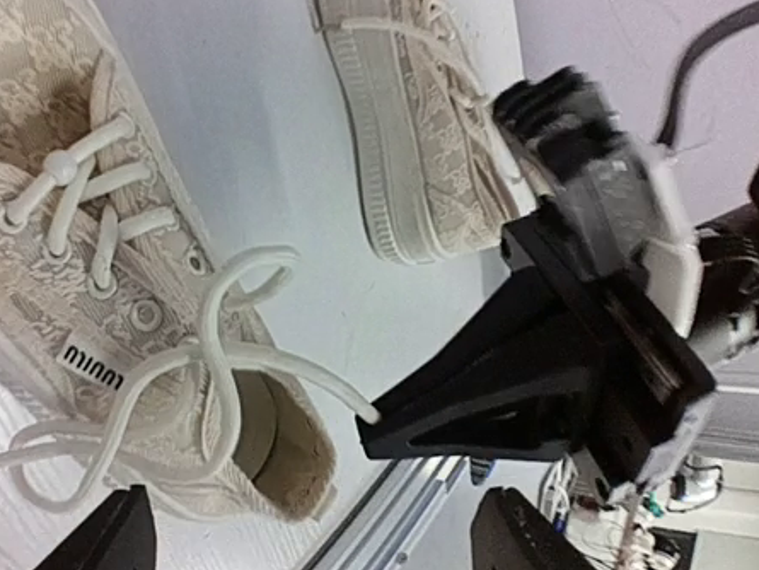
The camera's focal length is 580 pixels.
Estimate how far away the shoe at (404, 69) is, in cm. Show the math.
Physical size ~ 7.9 cm
Edge pixels: (341, 83), (468, 55)
Apparent size = sqrt((468 - 341)**2 + (83 - 55)**2) = 130 px
Distance = focal length * physical size / apparent size = 580 * 7.9 / 130 = 35.2 cm
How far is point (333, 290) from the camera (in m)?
0.349
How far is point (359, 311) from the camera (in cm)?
37.4
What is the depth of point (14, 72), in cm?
15.0
